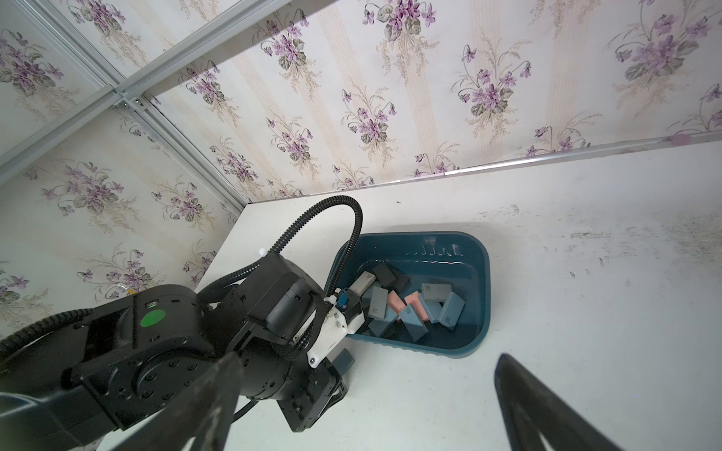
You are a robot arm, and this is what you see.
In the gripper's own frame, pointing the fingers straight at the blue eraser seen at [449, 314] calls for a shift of 0.120 meters right and 0.178 meters down.
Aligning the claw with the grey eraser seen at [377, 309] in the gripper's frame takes 0.019 meters right and 0.195 meters down.
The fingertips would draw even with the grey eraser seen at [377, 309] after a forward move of 0.232 meters.
